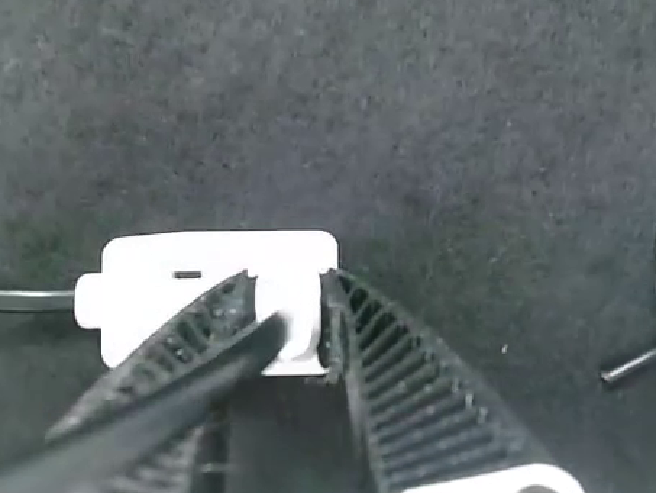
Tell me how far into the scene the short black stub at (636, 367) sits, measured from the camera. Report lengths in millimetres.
148 mm.
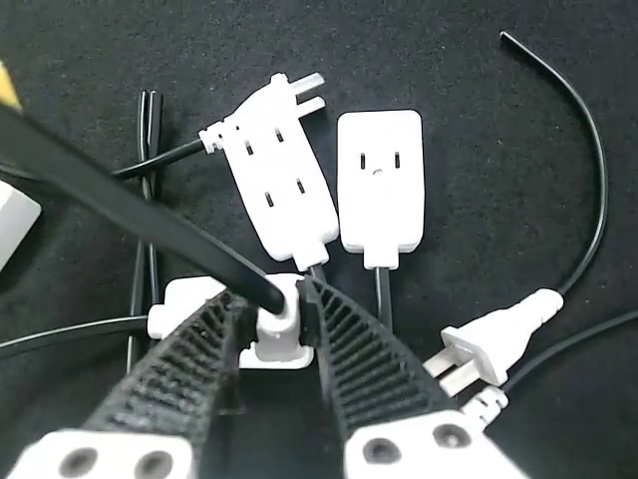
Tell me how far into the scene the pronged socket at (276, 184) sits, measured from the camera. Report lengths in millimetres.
157 mm.
